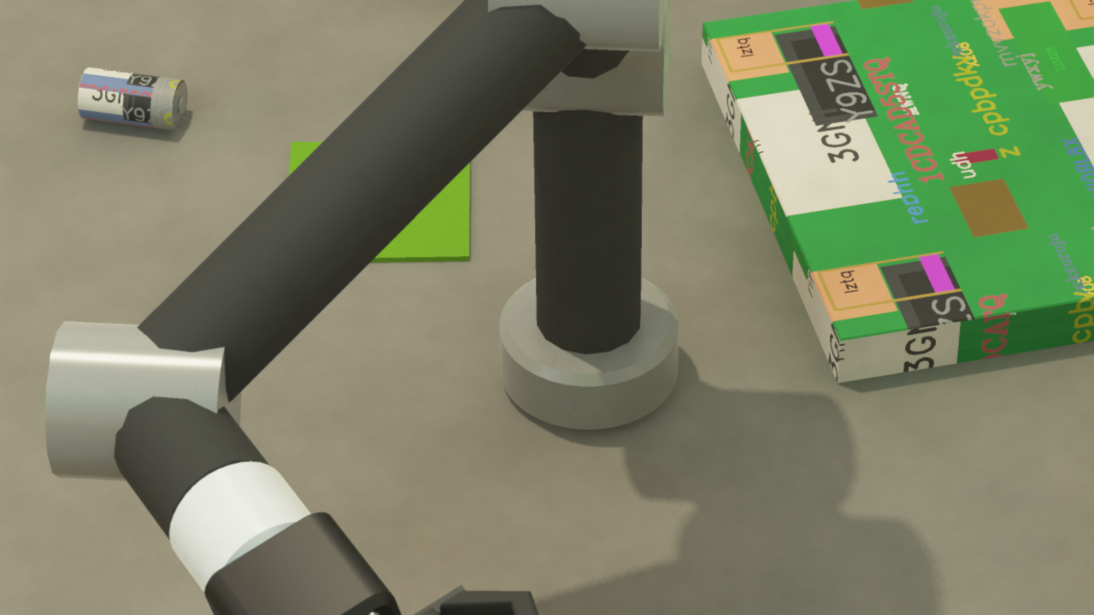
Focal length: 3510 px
### Check whether the battery at (132, 99) measures more than 0.05 m from side to side.
A. Yes
B. No
B

